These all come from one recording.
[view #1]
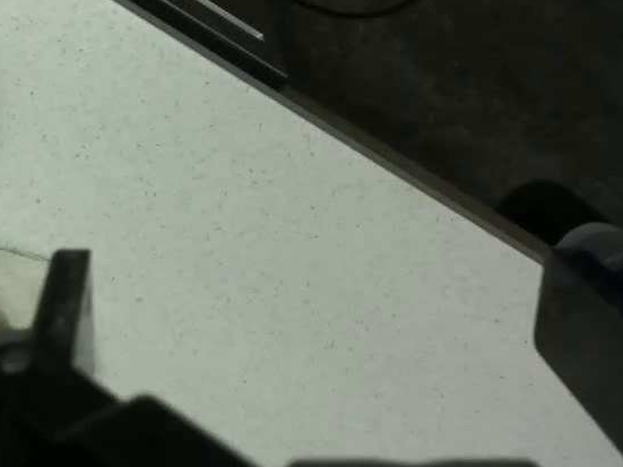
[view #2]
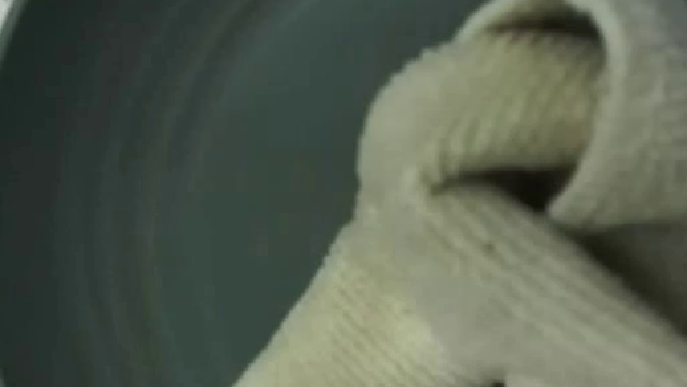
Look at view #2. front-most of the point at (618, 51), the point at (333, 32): The point at (618, 51)
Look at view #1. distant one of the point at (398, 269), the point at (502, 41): The point at (502, 41)
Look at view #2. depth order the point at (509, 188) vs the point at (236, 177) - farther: The point at (236, 177)
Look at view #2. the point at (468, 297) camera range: 12.7 centimetres
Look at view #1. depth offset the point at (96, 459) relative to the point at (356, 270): -50.0 centimetres
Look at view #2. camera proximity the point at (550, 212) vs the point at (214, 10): The point at (550, 212)
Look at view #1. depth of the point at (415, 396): 63.5 centimetres
